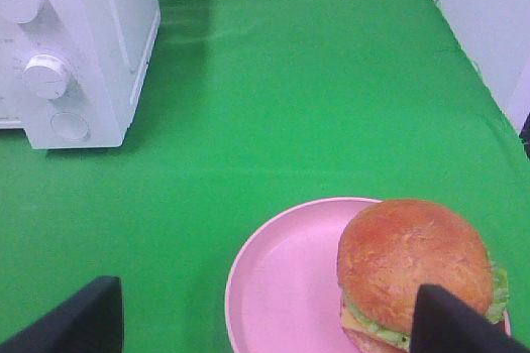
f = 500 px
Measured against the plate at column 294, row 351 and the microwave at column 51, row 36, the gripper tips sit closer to the plate.
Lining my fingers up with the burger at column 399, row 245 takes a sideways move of 3.4 inches right.
